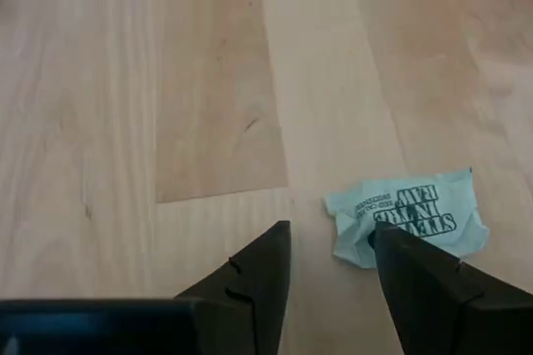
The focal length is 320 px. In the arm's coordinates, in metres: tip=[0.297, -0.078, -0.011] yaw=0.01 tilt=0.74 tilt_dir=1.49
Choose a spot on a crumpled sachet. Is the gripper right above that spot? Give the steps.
Crumpled sachet: pixel (353, 242)
Spot straight below the gripper: (330, 234)
Error right in the image ≈ 0.008 m
Error up in the image ≈ -0.002 m
Image right, in the arm's axes = (cos(yaw), sin(yaw)) = (cos(0.01), sin(0.01)) = (1.000, 0.010)
Image up, in the arm's axes = (-sin(yaw), cos(yaw)) = (-0.010, 1.000)
Move = error right × image right + error up × image up = 0.008 × (1.000, 0.010) + (-0.002) × (-0.010, 1.000) = (0.008, -0.002) m
Target = tip + move = (0.297, -0.078) + (0.008, -0.002) = (0.305, -0.080) m
Length of the move = √(0.008² + (-0.002)²) = 0.008 m
Lined up (within 0.02 m)? 0.008 < 0.02, so yes
